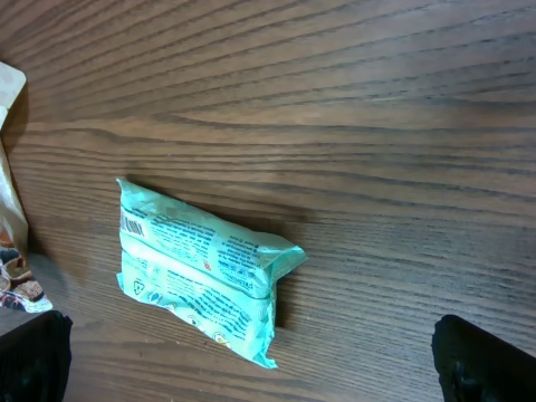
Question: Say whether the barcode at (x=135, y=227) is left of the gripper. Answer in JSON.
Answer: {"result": true}

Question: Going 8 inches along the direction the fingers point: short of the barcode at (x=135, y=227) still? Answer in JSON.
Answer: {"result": false}

